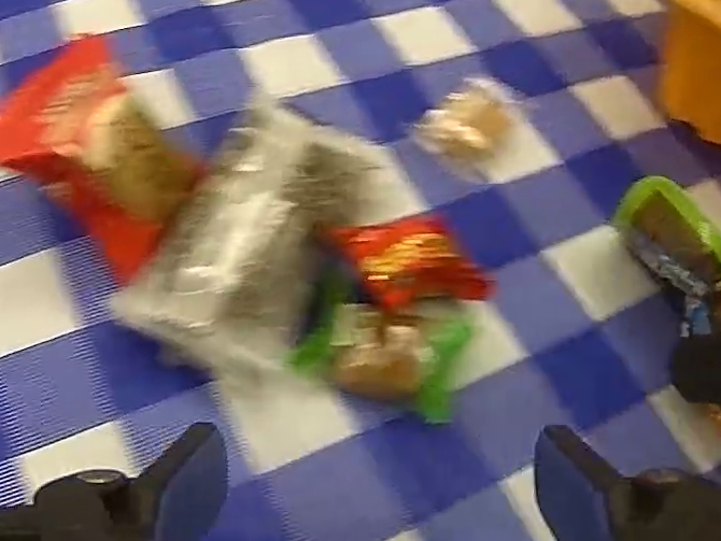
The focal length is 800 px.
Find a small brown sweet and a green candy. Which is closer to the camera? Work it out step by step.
Small brown sweet: pixel (466, 125), depth ≈ 26.3 cm
Green candy: pixel (387, 355), depth ≈ 20.4 cm
Comparison: 20.4 < 26.3
Closer: green candy
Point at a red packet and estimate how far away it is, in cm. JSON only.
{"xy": [79, 151], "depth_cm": 19.3}
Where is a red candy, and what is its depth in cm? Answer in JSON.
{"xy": [408, 265], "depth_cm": 21.8}
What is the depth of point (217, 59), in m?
0.273
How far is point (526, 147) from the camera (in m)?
0.276
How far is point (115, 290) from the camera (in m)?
0.216
